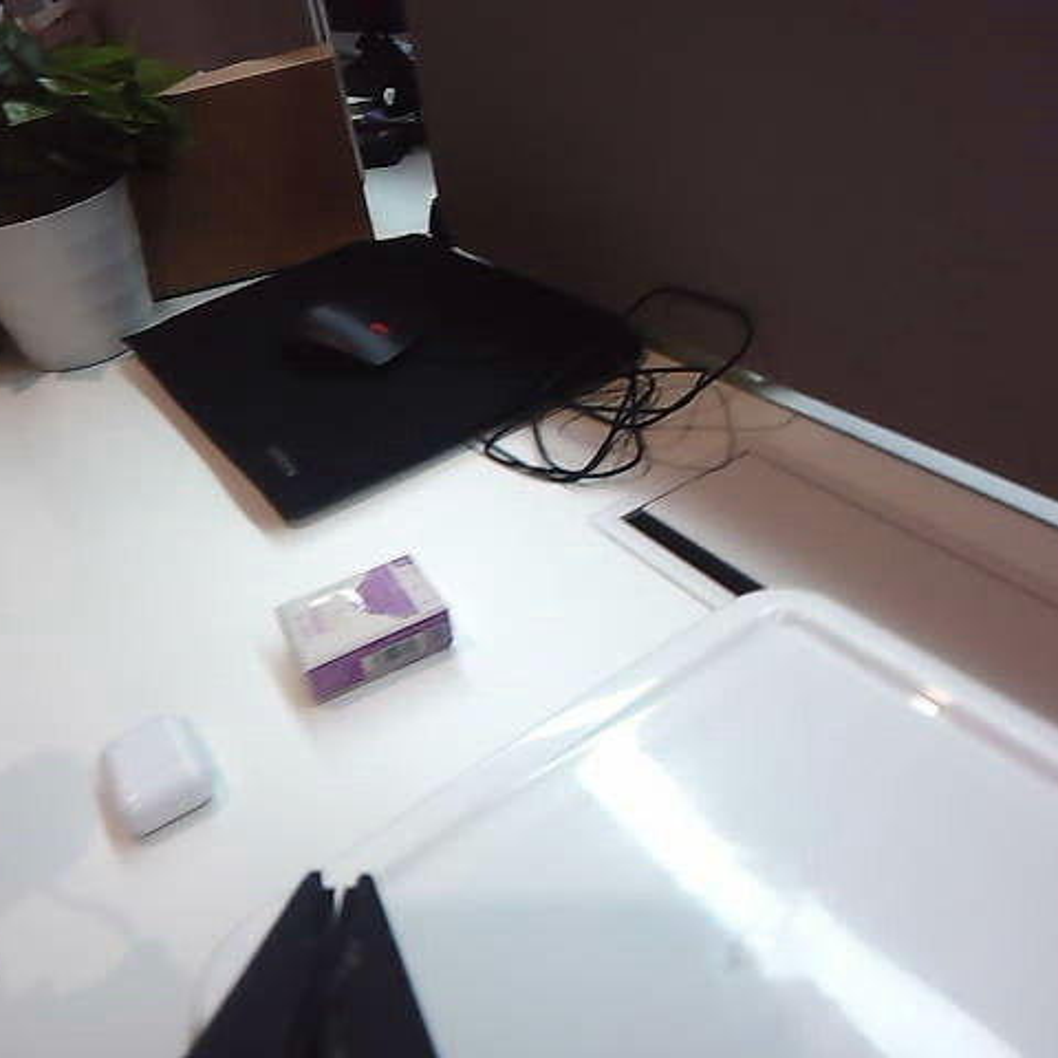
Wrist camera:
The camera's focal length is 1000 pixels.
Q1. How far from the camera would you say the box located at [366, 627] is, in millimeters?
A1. 473

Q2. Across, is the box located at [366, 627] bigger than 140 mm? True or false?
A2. False.

